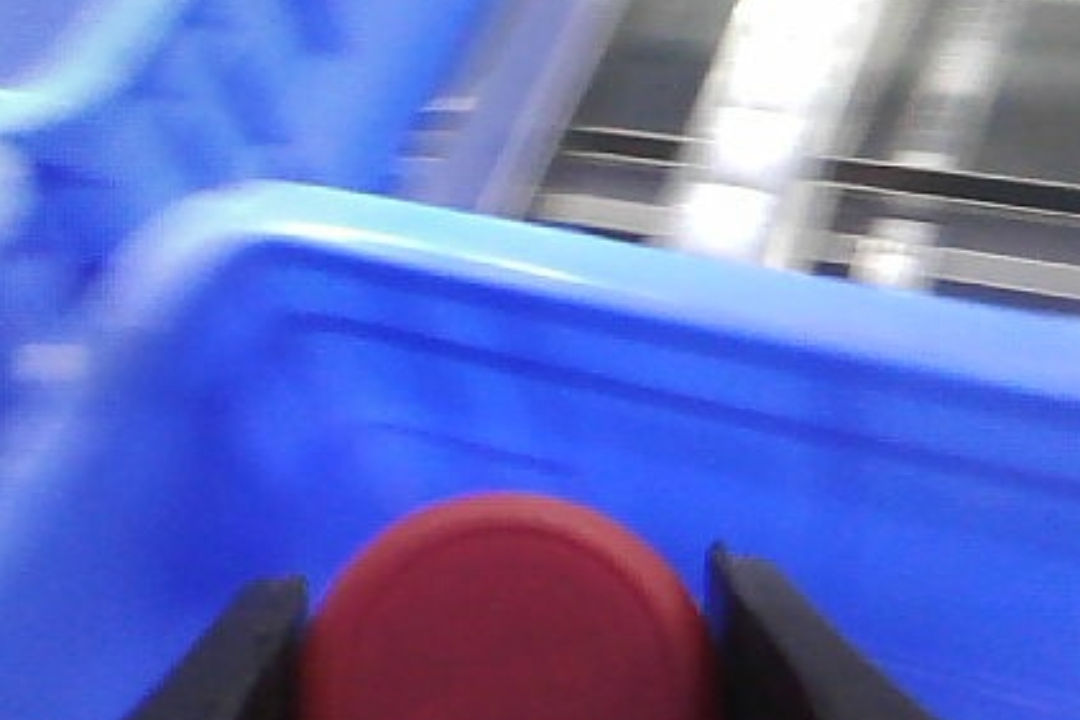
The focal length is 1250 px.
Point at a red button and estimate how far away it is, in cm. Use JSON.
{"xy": [509, 700], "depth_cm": 9.8}
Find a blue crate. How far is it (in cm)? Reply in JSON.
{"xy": [1042, 509], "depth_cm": 23.1}
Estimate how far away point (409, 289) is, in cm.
25.0
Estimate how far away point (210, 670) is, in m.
0.094
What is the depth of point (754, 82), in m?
0.446
